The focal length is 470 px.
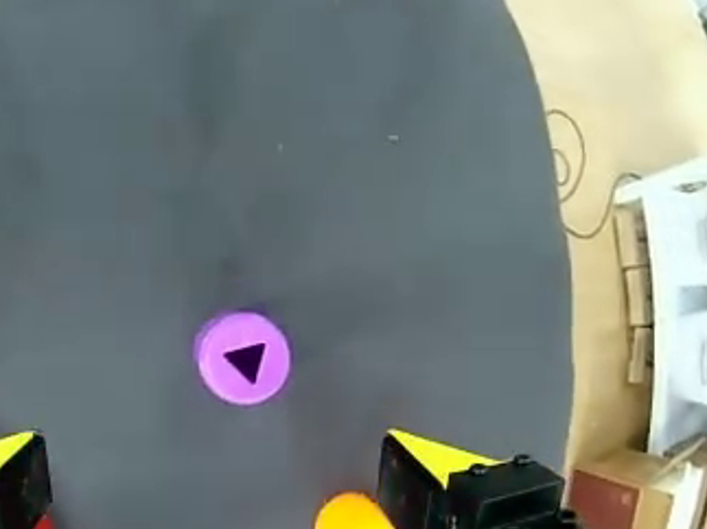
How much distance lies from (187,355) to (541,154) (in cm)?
23.0

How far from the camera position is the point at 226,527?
183 millimetres

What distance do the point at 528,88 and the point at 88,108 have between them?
0.256 metres

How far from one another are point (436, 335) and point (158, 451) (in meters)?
0.141

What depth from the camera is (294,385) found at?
201mm

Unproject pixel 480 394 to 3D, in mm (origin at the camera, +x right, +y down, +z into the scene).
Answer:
(69, 66, 231)

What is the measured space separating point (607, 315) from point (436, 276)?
4.341 ft

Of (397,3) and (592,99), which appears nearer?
(397,3)

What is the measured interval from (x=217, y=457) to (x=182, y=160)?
0.445 feet

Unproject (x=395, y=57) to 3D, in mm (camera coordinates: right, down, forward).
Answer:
(28, -112, 238)

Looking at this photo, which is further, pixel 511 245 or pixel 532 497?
pixel 511 245

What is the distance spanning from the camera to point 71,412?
0.167 meters

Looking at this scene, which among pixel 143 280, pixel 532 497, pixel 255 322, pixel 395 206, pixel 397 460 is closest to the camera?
pixel 532 497

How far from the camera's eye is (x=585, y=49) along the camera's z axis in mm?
1424

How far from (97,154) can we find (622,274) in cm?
153.5

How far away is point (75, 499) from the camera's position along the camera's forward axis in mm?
162

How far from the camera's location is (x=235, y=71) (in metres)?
0.208

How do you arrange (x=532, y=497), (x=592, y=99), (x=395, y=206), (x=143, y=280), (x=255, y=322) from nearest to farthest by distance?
(x=532, y=497) → (x=255, y=322) → (x=143, y=280) → (x=395, y=206) → (x=592, y=99)

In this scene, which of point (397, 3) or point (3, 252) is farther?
point (397, 3)

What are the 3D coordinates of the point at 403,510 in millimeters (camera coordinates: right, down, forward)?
(14, 56, 96)

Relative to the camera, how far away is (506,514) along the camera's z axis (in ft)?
0.235

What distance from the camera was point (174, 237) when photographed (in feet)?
0.624

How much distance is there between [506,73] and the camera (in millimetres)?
264
